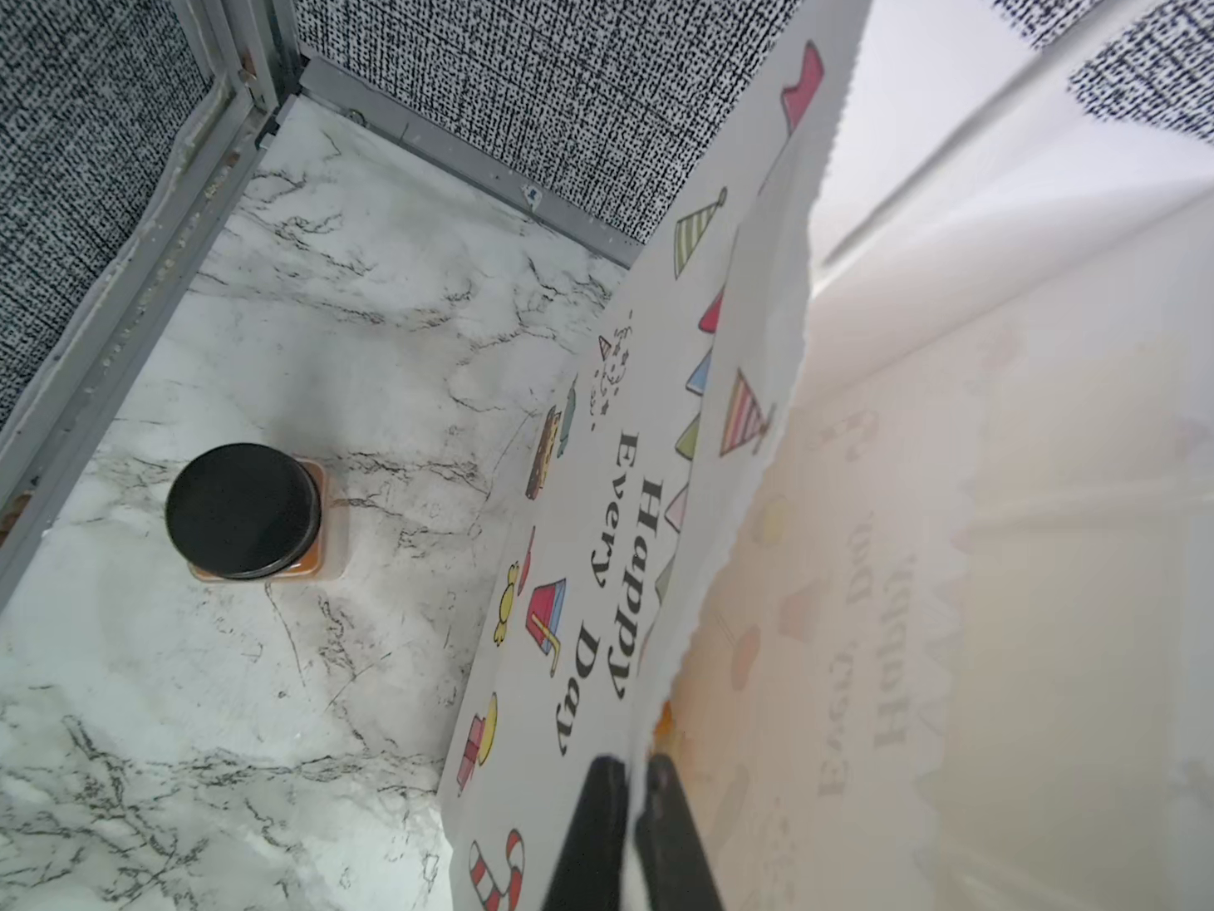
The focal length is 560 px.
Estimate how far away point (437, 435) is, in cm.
31.2
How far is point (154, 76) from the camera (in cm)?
31.3
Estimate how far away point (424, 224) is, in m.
0.334
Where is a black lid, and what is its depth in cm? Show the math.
Location: (246, 499)
Opposite edges: (243, 443), (243, 578)
Span in pixels = 578 − 443 = 135 px
True span ≈ 4.2 cm
Depth = focal length × true span ÷ span in pixels = 560 × 4.2 ÷ 135 = 17.4 cm
